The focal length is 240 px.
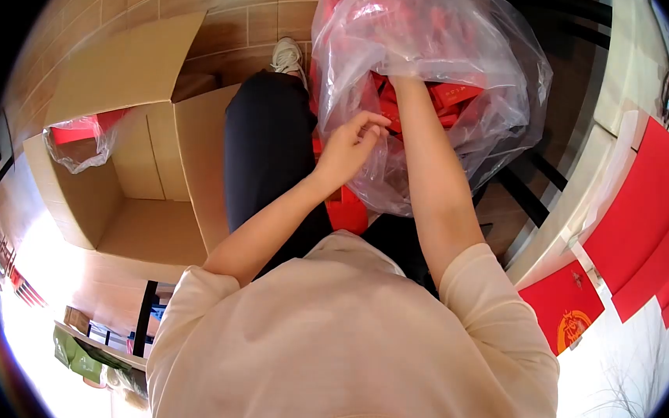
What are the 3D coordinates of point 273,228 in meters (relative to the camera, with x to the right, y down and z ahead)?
(-0.079, 0.025, 0.305)

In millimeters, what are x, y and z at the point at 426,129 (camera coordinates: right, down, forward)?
(123, -108, 296)

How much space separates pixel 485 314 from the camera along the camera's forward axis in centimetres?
17.4

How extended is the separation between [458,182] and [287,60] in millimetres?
578

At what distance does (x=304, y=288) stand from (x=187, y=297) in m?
0.135

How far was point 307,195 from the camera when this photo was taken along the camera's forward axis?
31.1 cm

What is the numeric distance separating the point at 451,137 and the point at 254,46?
0.644 m

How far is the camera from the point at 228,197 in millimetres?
340

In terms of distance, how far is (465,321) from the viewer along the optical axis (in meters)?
0.188

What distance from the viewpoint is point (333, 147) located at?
0.302 meters

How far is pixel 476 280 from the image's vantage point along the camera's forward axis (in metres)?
0.195

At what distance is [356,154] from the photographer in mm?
301

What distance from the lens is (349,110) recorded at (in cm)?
36.0

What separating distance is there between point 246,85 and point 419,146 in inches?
9.79

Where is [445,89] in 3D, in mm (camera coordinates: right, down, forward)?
(248, -273, 456)

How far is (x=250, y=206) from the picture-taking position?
0.323m
